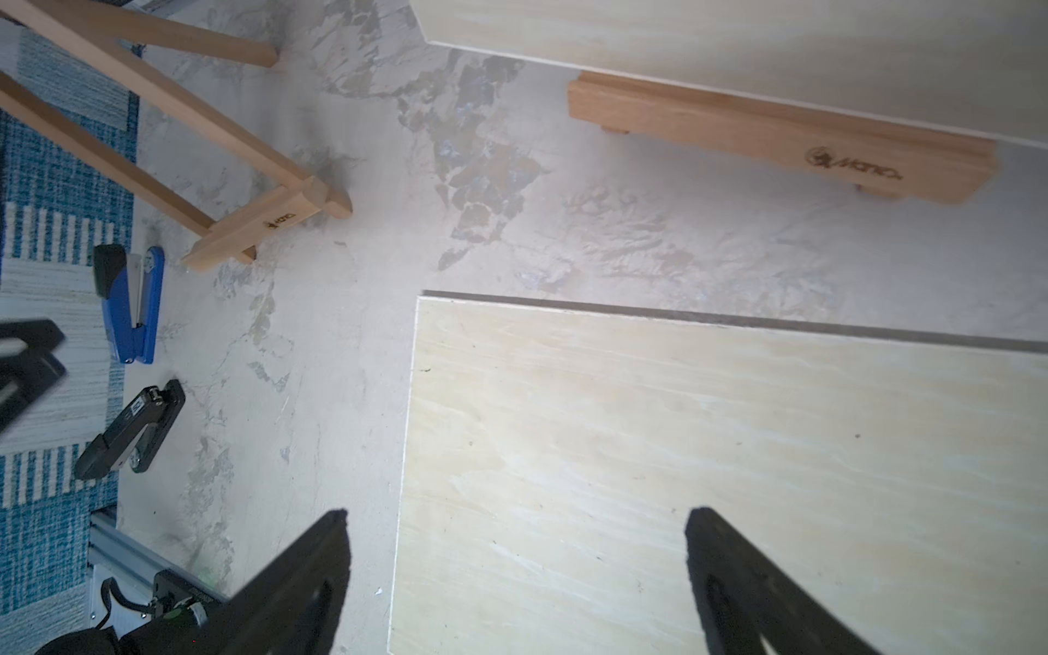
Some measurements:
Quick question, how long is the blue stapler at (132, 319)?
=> Roughly 13.4 centimetres.
